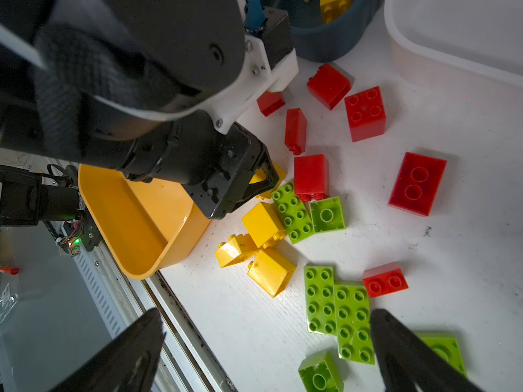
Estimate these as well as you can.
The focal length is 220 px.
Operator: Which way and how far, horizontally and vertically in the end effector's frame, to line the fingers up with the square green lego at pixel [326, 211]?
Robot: Go 0.069 m to the right and 0.032 m down.
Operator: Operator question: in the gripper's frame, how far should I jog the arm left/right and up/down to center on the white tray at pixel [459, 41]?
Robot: The sideways and vertical offset from the gripper's axis to the white tray at pixel [459, 41] is 0.191 m to the right and 0.117 m up.
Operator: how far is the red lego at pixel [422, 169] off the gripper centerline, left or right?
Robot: 0.147 m to the right, approximately.
